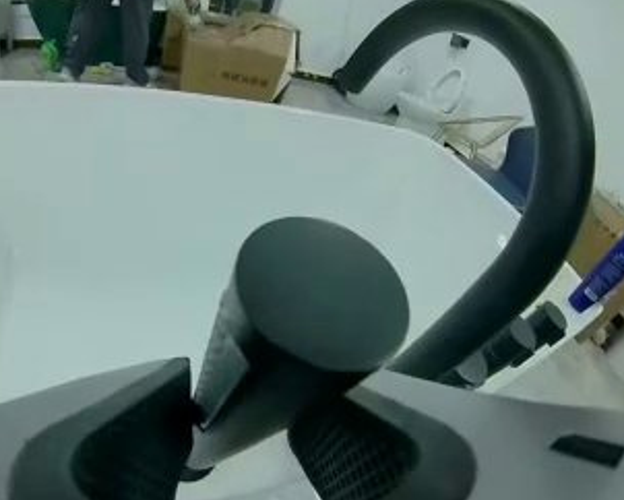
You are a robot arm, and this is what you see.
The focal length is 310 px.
Query: Which one is less deep in the scene, the spot at (424, 232) or the spot at (36, 323)?
Result: The spot at (36, 323), it seems.
Query: hey which is further back, the spot at (195, 54) or the spot at (498, 149)
Result: It's the spot at (498, 149).
Query: Distance from camera: which is greater, the spot at (79, 89) or the spot at (176, 263)?
Result: Probably the spot at (176, 263).
